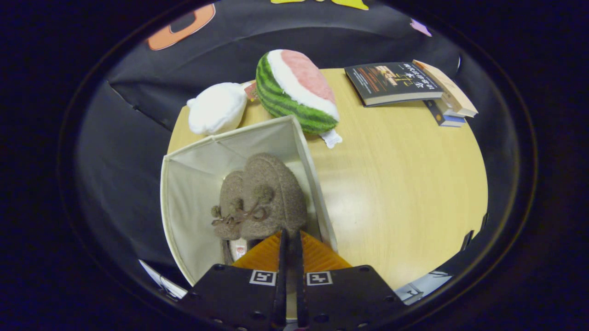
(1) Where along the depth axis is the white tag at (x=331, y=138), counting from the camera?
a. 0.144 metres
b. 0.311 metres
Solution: b
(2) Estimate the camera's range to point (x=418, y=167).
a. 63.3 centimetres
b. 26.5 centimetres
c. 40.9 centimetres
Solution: b
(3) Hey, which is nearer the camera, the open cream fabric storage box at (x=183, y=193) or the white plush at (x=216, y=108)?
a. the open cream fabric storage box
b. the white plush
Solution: a
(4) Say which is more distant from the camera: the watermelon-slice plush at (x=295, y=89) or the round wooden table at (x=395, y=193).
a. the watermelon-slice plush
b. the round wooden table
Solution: b
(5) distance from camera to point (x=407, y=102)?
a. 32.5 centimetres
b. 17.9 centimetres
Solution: a
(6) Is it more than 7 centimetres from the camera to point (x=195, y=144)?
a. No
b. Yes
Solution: b
